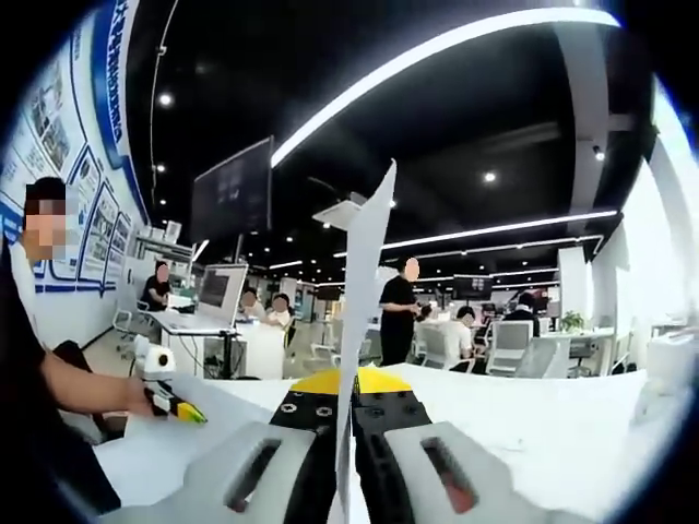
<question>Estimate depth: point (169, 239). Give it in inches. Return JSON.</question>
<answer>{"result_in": 140.6}</answer>
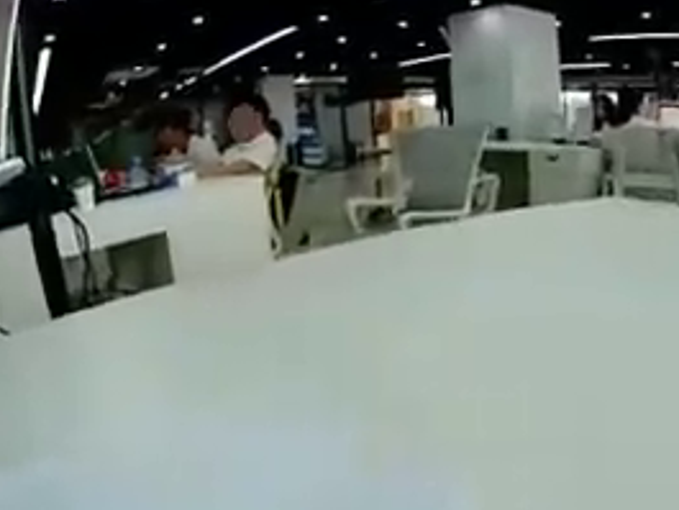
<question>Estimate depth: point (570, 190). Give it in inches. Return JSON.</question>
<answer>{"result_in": 125.9}</answer>
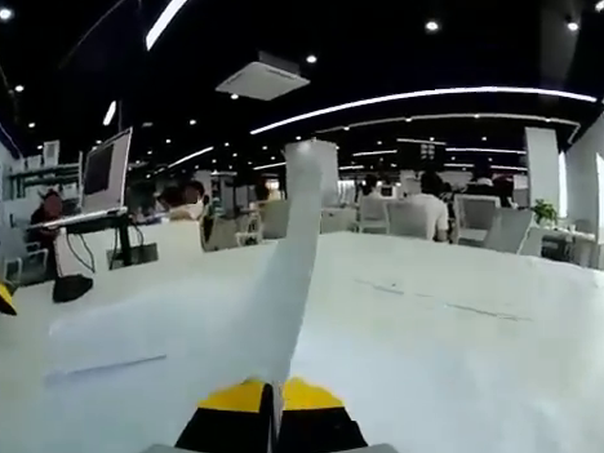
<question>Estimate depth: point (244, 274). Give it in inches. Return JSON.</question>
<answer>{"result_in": 20.1}</answer>
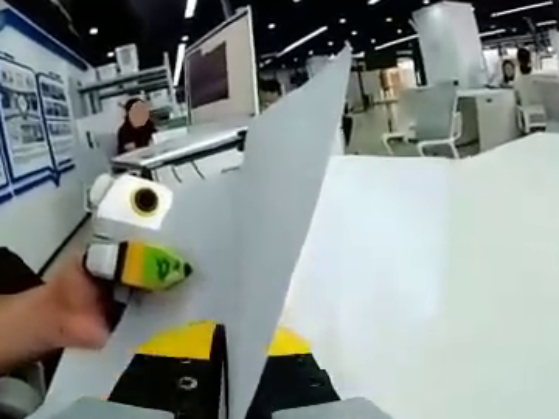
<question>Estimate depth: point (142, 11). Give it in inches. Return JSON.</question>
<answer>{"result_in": 30.3}</answer>
